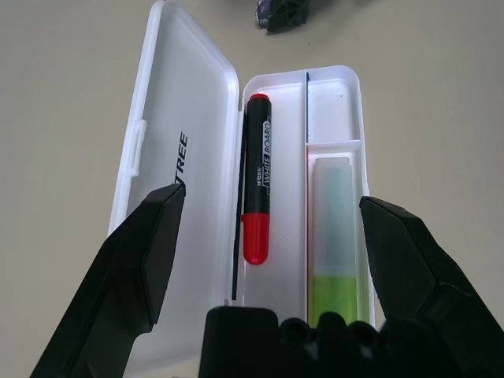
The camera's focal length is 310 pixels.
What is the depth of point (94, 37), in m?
0.332
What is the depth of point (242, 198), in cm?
21.8
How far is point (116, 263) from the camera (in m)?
0.077
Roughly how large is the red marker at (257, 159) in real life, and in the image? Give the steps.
Physical size ≈ 12.5 cm
Edges: (254, 264), (259, 94)
Apparent size = √((259 − 254)² + (264 − 94)²) = 170 px
